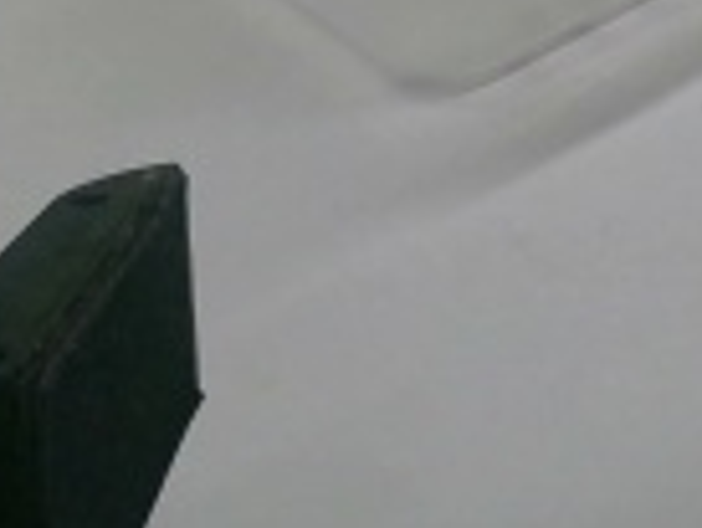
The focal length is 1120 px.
the point at (79, 510) depth from viewpoint	77 millimetres
the point at (689, 330)/the point at (397, 12) closer to camera	the point at (689, 330)
camera depth of the point at (284, 284)	235 millimetres
the point at (607, 58) depth (from camera)	286 millimetres
